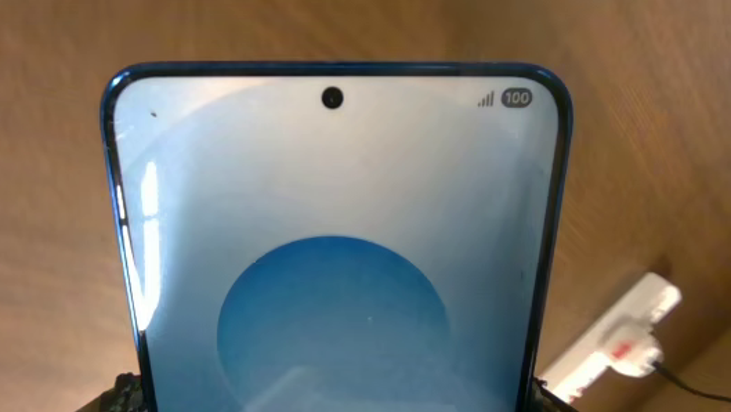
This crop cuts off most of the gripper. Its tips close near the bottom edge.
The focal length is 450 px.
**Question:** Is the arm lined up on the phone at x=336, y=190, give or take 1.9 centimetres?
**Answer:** No

